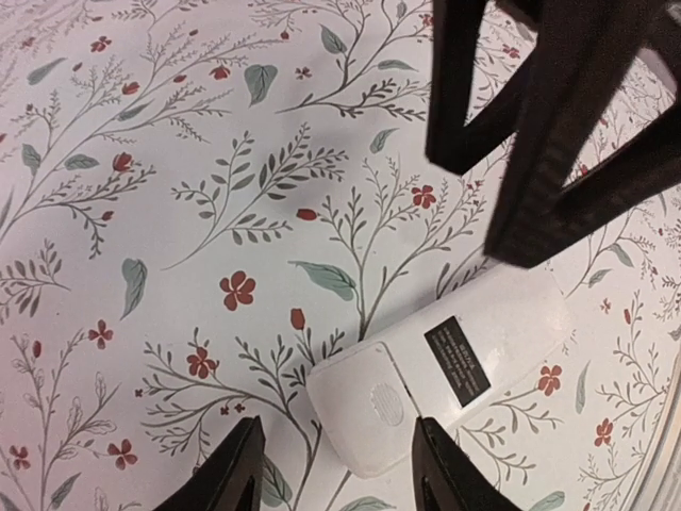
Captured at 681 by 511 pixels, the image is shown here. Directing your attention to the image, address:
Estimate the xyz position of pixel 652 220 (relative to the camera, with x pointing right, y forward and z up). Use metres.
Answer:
(0.264, 0.223, 0.024)

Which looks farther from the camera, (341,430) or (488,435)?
(488,435)

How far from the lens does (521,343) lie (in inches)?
5.93

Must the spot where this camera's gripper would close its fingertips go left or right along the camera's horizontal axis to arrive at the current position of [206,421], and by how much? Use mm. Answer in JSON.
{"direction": "left", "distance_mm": 55}

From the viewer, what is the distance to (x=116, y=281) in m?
0.145

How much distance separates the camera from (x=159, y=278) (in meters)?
0.150

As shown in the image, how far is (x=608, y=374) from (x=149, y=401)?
253mm

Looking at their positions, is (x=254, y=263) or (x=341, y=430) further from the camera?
(x=254, y=263)

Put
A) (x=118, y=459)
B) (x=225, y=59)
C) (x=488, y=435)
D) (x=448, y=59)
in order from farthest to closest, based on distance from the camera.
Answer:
(x=225, y=59) → (x=488, y=435) → (x=118, y=459) → (x=448, y=59)

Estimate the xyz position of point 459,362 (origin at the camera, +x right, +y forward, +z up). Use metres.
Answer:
(0.051, 0.142, -0.047)

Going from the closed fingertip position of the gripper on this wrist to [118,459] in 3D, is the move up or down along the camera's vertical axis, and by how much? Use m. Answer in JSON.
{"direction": "down", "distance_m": 0.039}

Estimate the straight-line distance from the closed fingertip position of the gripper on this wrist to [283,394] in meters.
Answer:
0.057

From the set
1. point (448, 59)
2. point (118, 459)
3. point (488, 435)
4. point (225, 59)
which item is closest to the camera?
point (448, 59)

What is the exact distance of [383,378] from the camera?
0.136 m

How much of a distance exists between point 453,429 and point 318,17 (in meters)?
0.260

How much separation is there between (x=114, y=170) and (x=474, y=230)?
7.57 inches

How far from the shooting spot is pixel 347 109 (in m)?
0.195

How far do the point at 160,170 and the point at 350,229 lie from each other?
3.95 inches

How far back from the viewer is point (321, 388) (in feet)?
0.439

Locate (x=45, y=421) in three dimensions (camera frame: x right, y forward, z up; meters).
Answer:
(-0.136, 0.118, -0.080)

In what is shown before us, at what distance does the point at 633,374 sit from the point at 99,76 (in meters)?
0.397

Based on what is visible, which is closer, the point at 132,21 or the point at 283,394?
the point at 283,394

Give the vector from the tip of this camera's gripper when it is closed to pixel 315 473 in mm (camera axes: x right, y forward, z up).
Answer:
(-10, 43, -43)

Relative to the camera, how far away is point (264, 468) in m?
0.133

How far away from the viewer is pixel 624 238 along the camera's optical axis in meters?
0.209

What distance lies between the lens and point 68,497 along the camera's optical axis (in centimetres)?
10.9

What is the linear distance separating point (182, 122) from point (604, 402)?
0.296m
